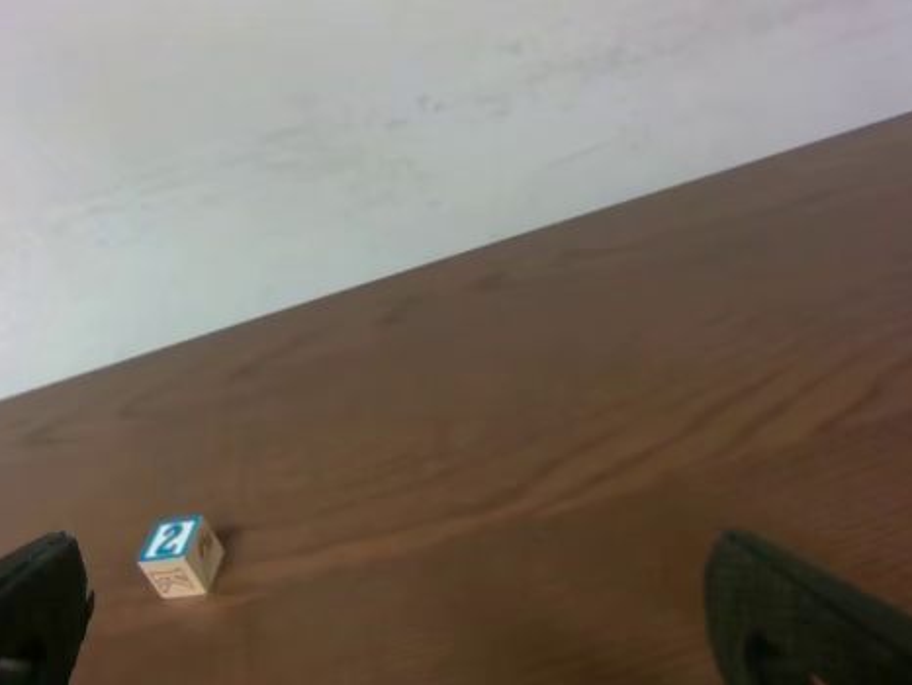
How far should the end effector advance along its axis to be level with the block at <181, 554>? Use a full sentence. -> Along the gripper's pointing direction, the block at <181, 554> lies ahead of the fingertips by 180 millimetres.
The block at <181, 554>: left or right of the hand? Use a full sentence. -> Horizontally, the block at <181, 554> is offset from the gripper to the left.
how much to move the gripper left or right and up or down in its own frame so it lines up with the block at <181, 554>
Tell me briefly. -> It's 107 millimetres to the left and 162 millimetres down.
